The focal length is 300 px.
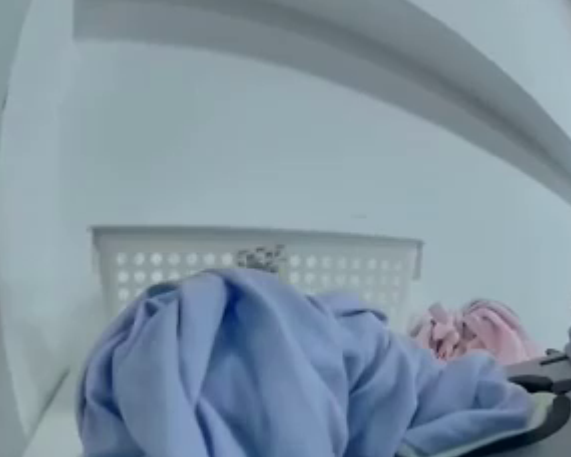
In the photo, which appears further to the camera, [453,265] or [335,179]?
[453,265]

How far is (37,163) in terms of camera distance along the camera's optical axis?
0.351m

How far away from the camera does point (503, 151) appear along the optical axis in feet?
3.156

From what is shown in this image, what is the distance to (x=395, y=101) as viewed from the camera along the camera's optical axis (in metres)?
0.736

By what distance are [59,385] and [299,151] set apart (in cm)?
58.0

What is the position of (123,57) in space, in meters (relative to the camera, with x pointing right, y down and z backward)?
(-0.272, -0.310, -0.485)

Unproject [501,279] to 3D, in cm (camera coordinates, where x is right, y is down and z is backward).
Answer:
(74.7, 13.8, -91.3)

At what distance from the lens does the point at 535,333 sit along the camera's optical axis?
105.5 cm

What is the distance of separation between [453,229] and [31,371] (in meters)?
0.955

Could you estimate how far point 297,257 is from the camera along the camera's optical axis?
10.96 inches

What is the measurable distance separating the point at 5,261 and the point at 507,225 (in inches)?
49.99

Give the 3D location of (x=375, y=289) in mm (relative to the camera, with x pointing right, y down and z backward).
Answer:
(91, 59, -293)

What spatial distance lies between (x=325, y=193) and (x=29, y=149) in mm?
500

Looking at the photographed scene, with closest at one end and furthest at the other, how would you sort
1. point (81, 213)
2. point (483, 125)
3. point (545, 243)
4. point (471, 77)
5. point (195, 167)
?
1. point (81, 213)
2. point (195, 167)
3. point (471, 77)
4. point (483, 125)
5. point (545, 243)

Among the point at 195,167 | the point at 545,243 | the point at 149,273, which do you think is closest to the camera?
the point at 149,273

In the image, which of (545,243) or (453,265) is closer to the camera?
(453,265)

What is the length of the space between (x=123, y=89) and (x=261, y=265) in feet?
1.402

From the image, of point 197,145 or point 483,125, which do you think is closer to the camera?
point 197,145

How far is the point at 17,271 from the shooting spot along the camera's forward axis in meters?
0.279

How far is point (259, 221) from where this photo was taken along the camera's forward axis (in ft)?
1.837

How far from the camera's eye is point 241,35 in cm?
57.9

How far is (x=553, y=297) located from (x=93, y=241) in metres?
1.741

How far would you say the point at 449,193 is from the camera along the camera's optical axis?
2.626ft
